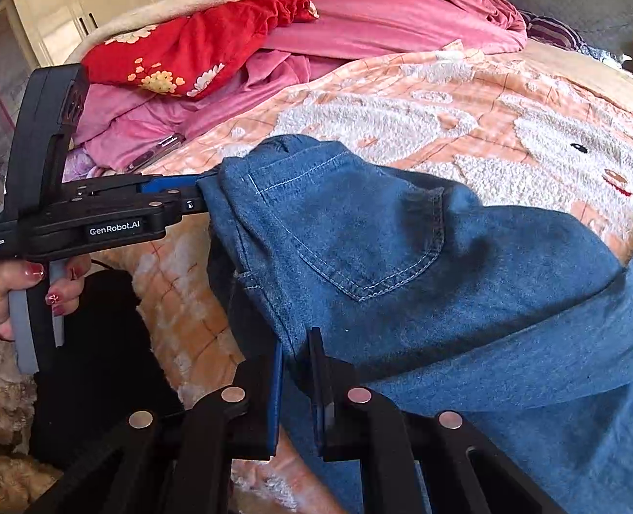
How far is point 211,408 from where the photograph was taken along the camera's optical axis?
0.07 metres

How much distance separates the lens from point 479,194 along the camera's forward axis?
0.21 metres

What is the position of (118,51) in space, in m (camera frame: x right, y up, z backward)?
(-0.390, 0.426, -0.394)

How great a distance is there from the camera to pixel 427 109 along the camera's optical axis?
0.32m

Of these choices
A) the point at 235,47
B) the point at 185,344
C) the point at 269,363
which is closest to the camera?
the point at 269,363

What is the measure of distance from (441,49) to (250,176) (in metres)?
0.67

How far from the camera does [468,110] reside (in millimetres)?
322

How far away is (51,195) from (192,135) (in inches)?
16.47

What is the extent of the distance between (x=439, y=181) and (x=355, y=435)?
0.15 meters

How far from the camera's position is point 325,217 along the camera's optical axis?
0.16 m

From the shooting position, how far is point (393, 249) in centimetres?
14.8

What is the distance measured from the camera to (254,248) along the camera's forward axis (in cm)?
13.4

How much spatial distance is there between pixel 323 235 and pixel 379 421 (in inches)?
4.07

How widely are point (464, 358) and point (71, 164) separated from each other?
78.4cm

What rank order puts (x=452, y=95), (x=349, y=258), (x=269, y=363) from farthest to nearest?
(x=452, y=95) → (x=349, y=258) → (x=269, y=363)

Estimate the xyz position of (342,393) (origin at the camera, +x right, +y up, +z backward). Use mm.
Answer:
(8, -39, -79)

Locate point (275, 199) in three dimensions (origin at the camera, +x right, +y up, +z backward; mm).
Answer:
(-22, 32, -164)

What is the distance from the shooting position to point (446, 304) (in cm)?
12.2

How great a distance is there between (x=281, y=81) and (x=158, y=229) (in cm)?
45.6

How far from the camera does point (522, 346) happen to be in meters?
0.10

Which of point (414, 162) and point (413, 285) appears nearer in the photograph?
point (413, 285)

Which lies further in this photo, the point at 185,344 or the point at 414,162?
the point at 414,162

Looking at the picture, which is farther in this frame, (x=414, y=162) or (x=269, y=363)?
(x=414, y=162)
